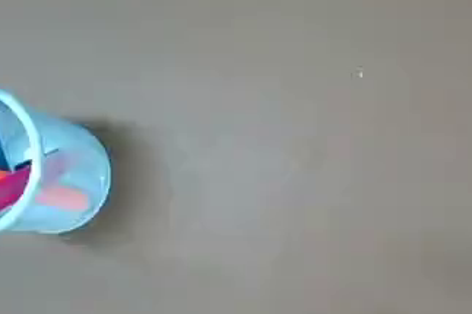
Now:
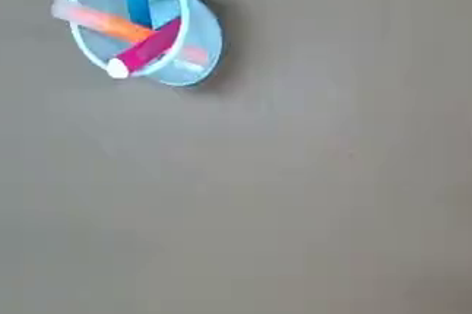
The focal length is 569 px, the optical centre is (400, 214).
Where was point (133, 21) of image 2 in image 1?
out of view
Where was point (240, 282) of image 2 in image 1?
out of view
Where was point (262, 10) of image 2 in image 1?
[166, 149]
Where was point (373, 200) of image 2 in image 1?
out of view
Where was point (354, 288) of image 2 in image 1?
out of view
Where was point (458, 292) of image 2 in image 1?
out of view
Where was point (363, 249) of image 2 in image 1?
out of view
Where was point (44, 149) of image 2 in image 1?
out of view
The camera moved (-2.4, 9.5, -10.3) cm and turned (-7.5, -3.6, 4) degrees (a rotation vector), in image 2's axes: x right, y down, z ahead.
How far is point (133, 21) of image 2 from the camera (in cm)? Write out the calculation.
Match in image 1: out of view, so can't triangulate
Estimated depth ≈ 45.6 cm
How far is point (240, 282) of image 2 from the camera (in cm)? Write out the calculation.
Match in image 1: out of view, so can't triangulate
Estimated depth ≈ 54.9 cm
